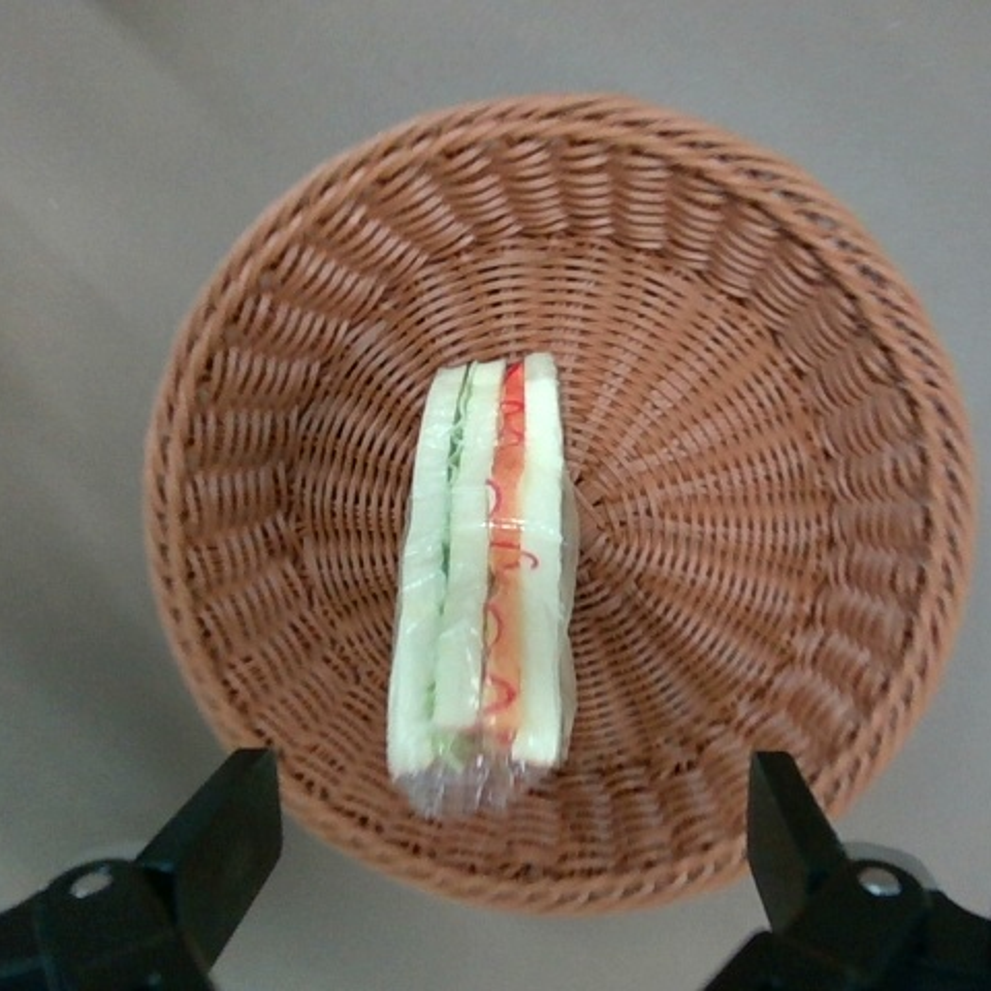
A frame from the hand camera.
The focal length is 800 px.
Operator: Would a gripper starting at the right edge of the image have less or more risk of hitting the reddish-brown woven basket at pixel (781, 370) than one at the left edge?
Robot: More.
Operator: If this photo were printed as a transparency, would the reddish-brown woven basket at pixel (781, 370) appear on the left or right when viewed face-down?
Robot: Left.
